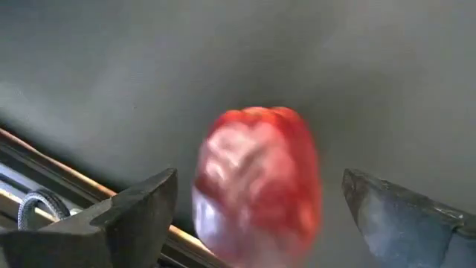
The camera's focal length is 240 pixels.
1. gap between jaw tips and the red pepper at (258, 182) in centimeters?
about 0.5 cm
